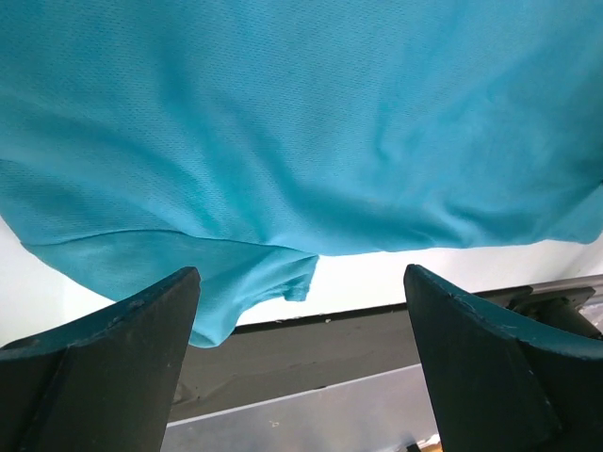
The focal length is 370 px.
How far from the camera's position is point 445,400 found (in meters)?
0.108

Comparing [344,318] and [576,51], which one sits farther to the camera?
[344,318]

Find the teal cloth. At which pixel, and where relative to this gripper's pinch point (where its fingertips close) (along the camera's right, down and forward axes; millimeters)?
(284, 123), offset (-8, -70, 32)

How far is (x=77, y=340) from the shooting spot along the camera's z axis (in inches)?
2.99

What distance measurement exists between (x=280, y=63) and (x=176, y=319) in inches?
4.54

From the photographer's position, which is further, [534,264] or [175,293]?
[534,264]

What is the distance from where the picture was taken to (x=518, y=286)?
452 mm

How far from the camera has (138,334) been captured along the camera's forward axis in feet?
0.312

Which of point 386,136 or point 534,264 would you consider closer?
point 386,136

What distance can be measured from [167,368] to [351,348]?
0.289 metres

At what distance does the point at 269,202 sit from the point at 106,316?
0.129m

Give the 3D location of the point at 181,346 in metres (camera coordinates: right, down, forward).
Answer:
(-0.043, 0.041, 0.129)

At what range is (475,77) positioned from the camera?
212 mm

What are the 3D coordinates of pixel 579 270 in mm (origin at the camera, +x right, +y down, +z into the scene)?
(376, 57, 498)

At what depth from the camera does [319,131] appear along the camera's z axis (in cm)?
19.2

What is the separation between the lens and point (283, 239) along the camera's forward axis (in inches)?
9.17

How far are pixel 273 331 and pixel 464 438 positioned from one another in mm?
223

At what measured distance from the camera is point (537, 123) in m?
0.264
